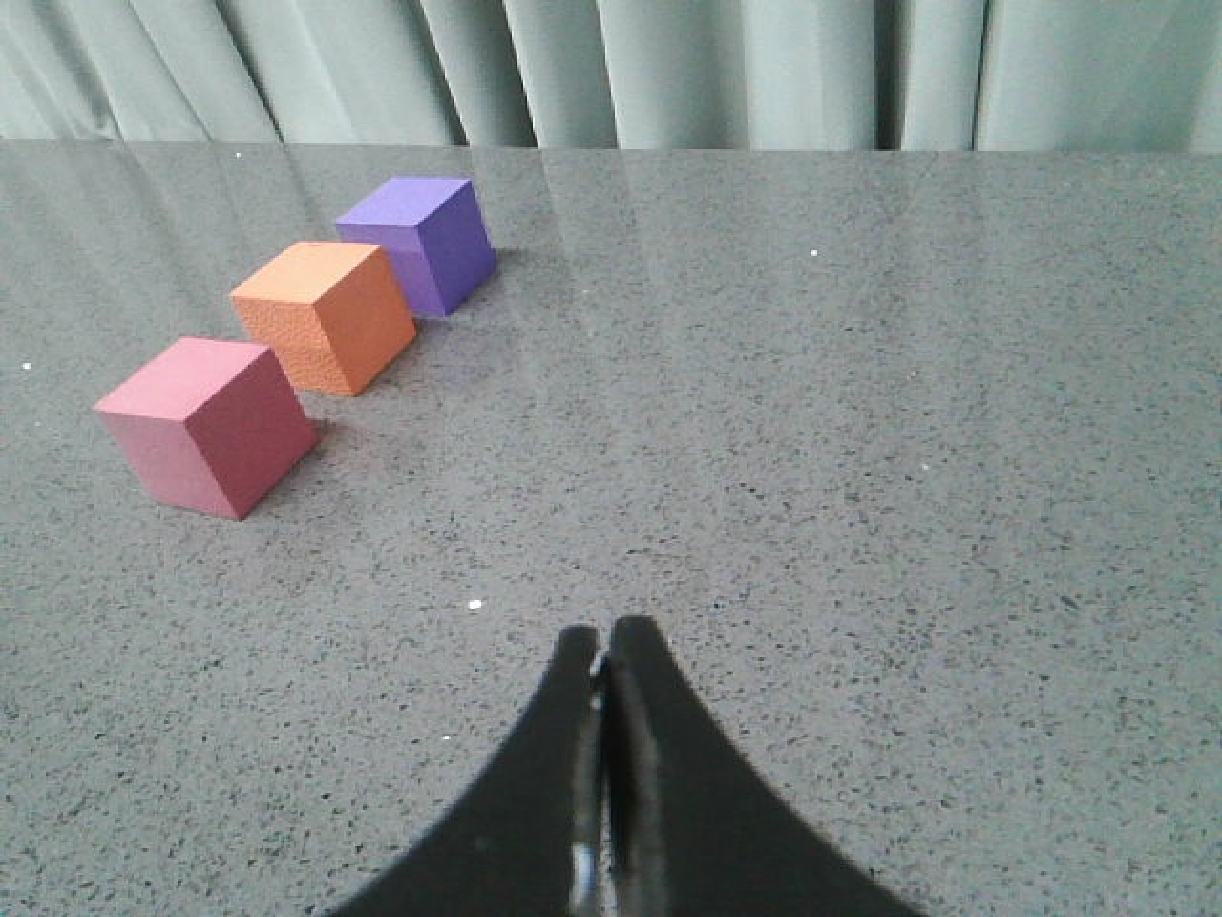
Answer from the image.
The pink cube @ 210,425 less wide than 10 centimetres? Yes
What distance separates the orange cube @ 325,304 from the pink cube @ 210,425? A rough figure will do. ~9 centimetres
